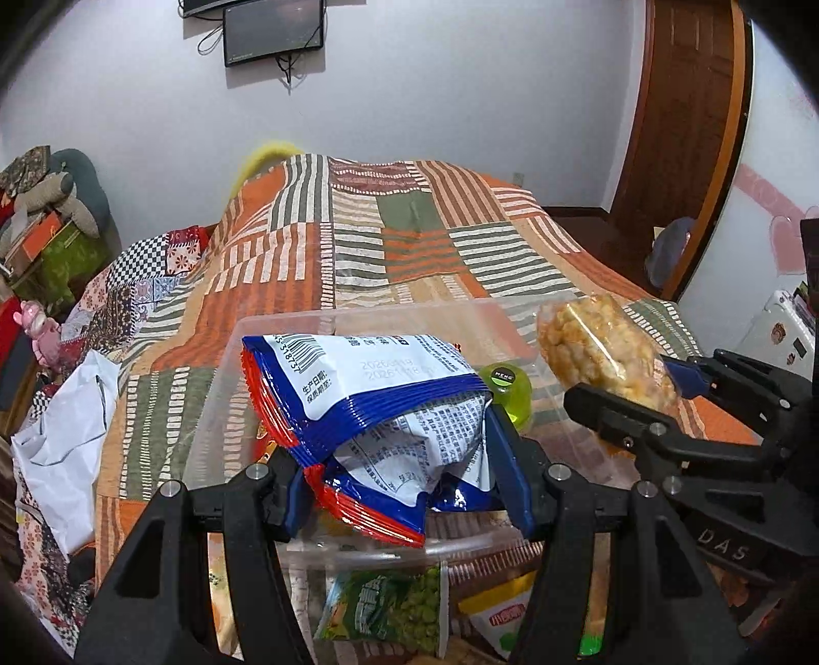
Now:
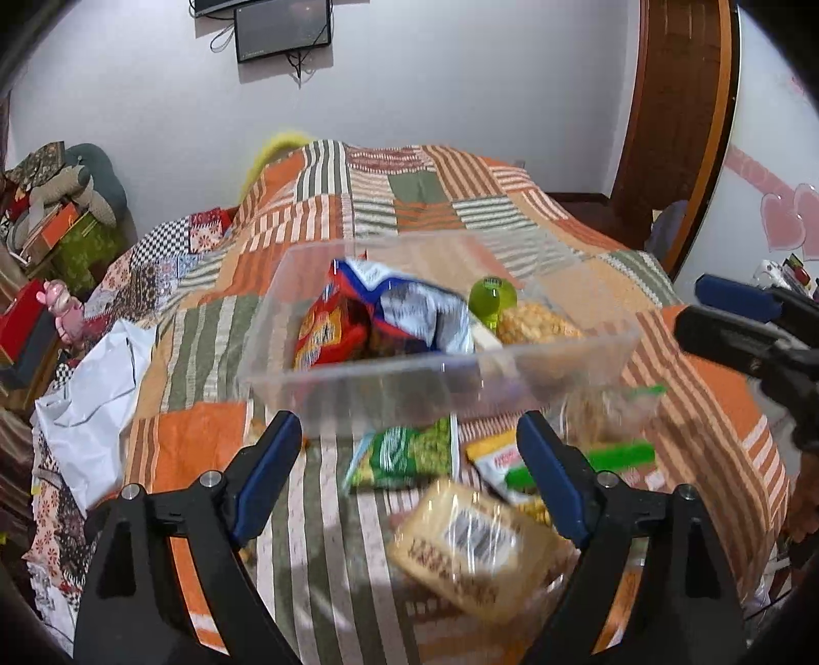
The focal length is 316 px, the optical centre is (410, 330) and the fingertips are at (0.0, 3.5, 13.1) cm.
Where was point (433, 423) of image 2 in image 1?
[419, 576]
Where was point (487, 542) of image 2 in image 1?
out of view
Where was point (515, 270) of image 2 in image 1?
[524, 325]
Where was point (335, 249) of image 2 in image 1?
[291, 322]
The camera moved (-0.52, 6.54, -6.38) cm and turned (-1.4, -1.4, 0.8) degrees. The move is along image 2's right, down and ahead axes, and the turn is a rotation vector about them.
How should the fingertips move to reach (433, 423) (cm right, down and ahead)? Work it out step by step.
Match in image 1: (419, 576)
Lens distortion: too large to triangulate
Depth: about 19.9 cm
Right of the camera: about 1.5 cm
Down from the camera: about 6.1 cm
From the fingertips = (right, down, depth) - fingertips = (1.5, 6.1, 19.9) - (0.0, 3.5, 13.1) = (1.5, 2.6, 6.8) cm
Between the fingers? no
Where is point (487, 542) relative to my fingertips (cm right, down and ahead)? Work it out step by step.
Match in image 1: out of view, so can't triangulate
Depth: about 11.5 cm
Right of the camera: about 3.4 cm
Down from the camera: about 9.5 cm
From the fingertips = (right, down, depth) - fingertips = (3.4, 9.5, 11.5) - (0.0, 3.5, 13.1) = (3.4, 6.0, -1.6) cm
Between the fingers? no
